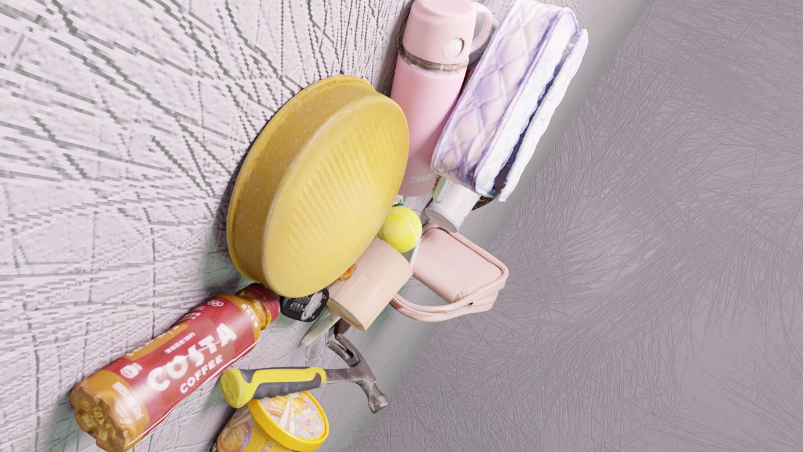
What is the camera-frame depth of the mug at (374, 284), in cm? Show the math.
Opposite edges: (395, 249), (339, 317)
Physical size parallel to the image plane ≈ 12.2 cm
Size in the image = √((395 − 339)² + (317 − 249)²) = 88 px
Focal length ≈ 580 px
Depth = focal length × physical size / size in the image = 580 × 12.2 / 88 = 80.4 cm
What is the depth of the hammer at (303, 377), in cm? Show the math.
Opposite edges: (220, 390), (384, 395)
Physical size parallel to the image plane ≈ 21.7 cm
Size in the image = √((384 − 220)² + (395 − 390)²) = 164 px
Depth = focal length × physical size / size in the image = 580 × 21.7 / 164 = 76.7 cm
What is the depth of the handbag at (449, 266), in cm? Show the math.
Opposite edges: (414, 262), (496, 299)
Physical size parallel to the image plane ≈ 16.2 cm
Size in the image = √((496 − 414)² + (299 − 262)²) = 90 px
Depth = focal length × physical size / size in the image = 580 × 16.2 / 90 = 104.4 cm
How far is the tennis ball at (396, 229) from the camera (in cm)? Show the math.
Opposite edges: (413, 211), (392, 247)
Physical size parallel to the image plane ≈ 5.8 cm
Size in the image = √((413 − 392)² + (247 − 211)²) = 42 px
Depth = focal length × physical size / size in the image = 580 × 5.8 / 42 = 80.1 cm
